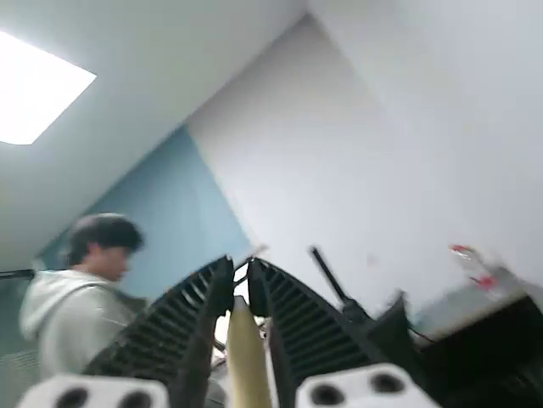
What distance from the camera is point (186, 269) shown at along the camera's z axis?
2407mm

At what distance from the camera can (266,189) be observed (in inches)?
85.09
